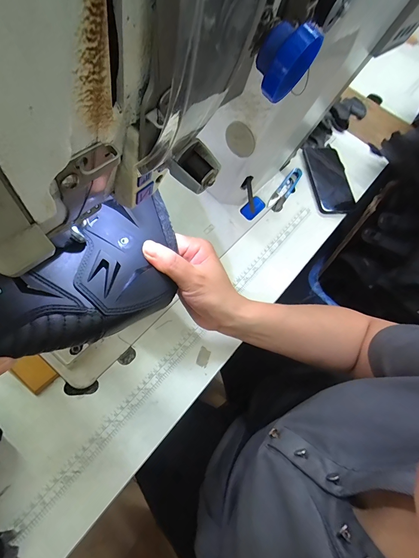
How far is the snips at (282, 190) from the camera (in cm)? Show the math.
Edge pixels: (300, 169), (271, 210)
Real span across the view ≈ 9.8 cm
Apparent span = √((300 − 271)² + (210 − 169)²) = 50 px
Focal length ≈ 280 px
Depth = focal length × real span / apparent span = 280 × 9.8 / 50 = 54.9 cm
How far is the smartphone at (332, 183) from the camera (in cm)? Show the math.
Edge pixels: (318, 147), (339, 214)
Real span across the view ≈ 14.4 cm
Apparent span = √((339 − 318)² + (214 − 147)²) = 70 px
Depth = focal length × real span / apparent span = 280 × 14.4 / 70 = 57.6 cm
